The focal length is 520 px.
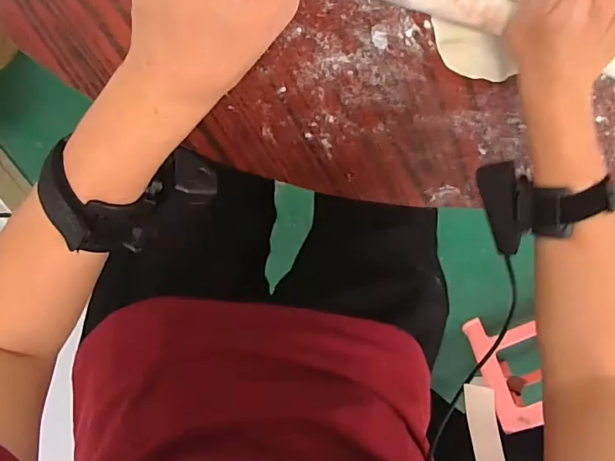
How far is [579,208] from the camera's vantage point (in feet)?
1.028

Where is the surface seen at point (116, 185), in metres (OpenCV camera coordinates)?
(-0.098, -0.020, 0.252)

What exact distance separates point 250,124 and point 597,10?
0.919 feet

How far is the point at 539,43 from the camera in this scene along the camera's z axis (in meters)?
0.291

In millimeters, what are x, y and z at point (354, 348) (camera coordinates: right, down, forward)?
(40, 106, 453)

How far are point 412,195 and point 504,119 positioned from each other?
11.2 cm

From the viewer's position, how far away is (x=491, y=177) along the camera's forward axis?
36.7cm

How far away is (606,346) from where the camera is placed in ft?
0.986

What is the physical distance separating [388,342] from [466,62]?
0.268 m

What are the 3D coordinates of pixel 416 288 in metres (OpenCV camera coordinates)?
(0.112, 0.062, 0.527)

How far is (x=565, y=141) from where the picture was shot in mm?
309

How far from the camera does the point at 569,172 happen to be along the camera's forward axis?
313 mm

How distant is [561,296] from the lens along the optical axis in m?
0.323

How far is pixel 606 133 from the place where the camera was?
1.366 feet

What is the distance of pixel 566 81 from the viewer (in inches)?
11.62

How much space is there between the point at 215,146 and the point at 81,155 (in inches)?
7.75
